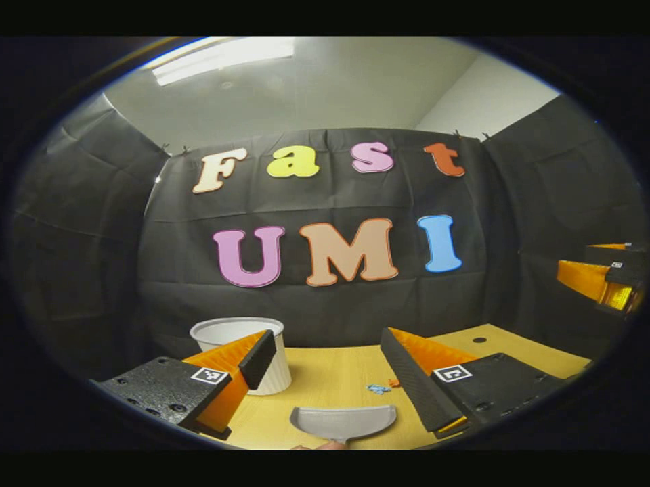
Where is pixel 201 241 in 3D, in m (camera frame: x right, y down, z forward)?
(-0.535, -0.009, 0.818)

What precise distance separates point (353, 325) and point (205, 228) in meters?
0.759

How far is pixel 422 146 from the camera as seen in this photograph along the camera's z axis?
84.0cm

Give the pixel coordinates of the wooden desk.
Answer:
(328,379)

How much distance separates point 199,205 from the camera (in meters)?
0.846

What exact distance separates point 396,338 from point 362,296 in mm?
641

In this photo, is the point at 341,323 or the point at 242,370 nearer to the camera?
the point at 242,370

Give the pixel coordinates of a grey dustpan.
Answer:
(344, 423)

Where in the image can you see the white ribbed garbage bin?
[273,379]

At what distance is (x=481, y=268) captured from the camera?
2.388 ft

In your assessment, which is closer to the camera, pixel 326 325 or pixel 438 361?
pixel 438 361

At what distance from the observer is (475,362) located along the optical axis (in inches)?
2.56

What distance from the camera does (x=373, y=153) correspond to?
2.808 ft

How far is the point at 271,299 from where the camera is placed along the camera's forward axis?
760mm

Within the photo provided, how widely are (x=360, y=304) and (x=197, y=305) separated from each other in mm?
685

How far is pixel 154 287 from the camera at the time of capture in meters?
0.786

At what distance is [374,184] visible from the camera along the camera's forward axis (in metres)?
0.816

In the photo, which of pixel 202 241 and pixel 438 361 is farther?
pixel 202 241

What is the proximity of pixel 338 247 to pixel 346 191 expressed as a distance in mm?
252

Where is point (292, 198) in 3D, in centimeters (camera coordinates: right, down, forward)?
(-13.1, -20.3, 82.8)
